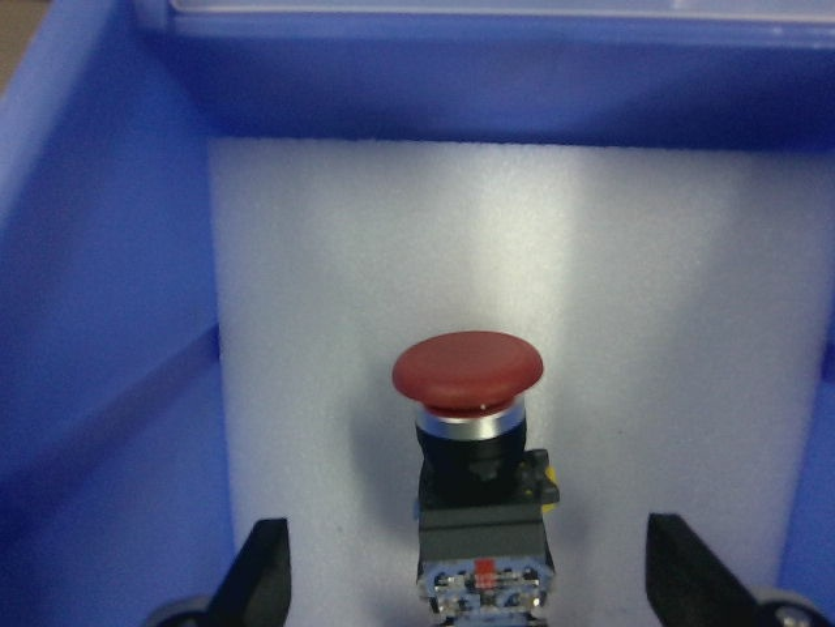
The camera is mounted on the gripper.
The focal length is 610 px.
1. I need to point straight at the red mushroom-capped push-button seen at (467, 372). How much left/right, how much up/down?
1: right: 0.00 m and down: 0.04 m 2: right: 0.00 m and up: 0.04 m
2
